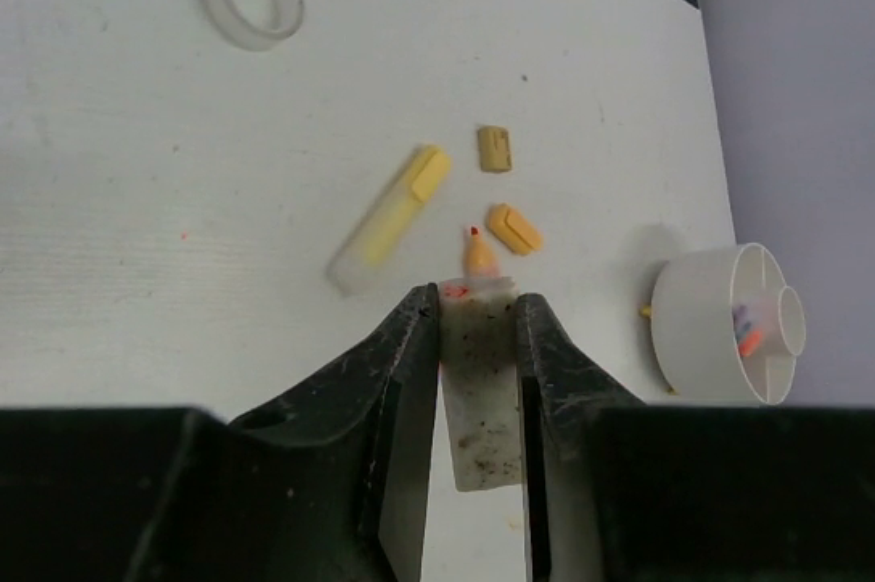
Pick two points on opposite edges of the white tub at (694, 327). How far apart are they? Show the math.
Physical span ~ 14.6 cm
Edges: (650, 330), (804, 320)
Span in the image = sqrt((804 - 650)**2 + (330 - 320)**2) = 154 px
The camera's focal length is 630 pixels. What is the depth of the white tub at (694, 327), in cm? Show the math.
Depth = focal length * physical span / span in the image = 630 * 14.6 / 154 = 59.7 cm
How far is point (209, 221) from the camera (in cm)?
31.7
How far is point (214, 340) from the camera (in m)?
0.310
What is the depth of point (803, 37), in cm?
80.2
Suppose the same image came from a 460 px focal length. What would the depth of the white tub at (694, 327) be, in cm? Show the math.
Depth = focal length * physical span / span in the image = 460 * 14.6 / 154 = 43.6 cm
